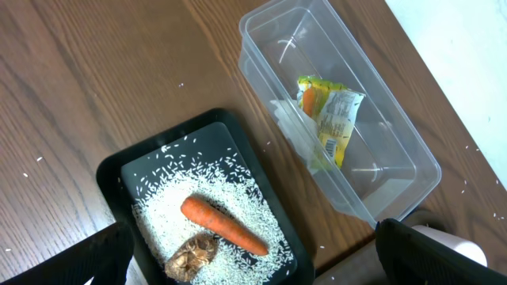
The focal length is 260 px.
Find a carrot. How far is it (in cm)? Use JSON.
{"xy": [198, 210], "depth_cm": 33.2}
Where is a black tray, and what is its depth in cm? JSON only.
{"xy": [116, 191], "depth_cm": 33.5}
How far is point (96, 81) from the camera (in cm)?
35.9
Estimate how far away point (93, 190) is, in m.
0.337
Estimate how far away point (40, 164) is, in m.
0.329
